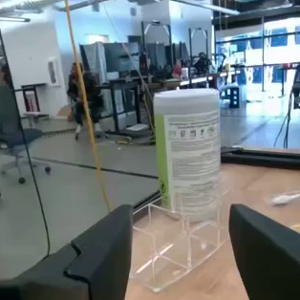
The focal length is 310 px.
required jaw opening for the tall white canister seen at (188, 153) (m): 0.10
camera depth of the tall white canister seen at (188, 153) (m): 0.49
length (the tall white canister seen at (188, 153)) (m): 0.21
